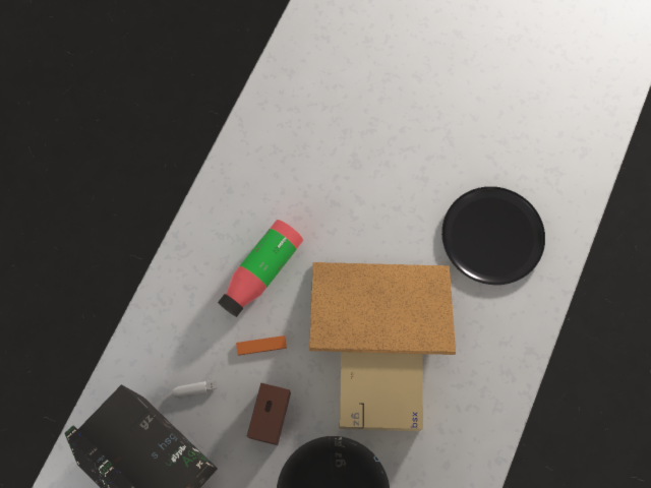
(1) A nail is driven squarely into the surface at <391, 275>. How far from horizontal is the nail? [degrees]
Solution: 71
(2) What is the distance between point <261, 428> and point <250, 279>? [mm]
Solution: 179
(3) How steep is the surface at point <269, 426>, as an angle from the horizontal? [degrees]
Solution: 0
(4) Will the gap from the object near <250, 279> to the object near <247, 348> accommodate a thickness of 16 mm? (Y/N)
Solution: Y
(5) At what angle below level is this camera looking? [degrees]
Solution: 73
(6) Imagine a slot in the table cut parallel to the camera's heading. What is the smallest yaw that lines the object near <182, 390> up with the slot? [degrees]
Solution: 80
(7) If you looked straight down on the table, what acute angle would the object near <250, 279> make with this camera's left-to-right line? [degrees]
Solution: 54
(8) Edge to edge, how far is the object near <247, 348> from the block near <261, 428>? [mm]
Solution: 43
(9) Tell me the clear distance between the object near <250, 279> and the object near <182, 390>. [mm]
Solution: 83
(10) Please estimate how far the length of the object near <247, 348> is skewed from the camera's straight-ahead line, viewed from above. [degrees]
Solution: 82
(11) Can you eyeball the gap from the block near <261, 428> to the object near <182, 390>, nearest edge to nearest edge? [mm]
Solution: 54
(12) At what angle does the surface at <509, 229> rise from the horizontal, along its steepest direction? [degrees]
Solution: 0
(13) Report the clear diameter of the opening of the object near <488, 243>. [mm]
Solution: 130
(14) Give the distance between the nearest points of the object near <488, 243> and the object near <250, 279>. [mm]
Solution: 178
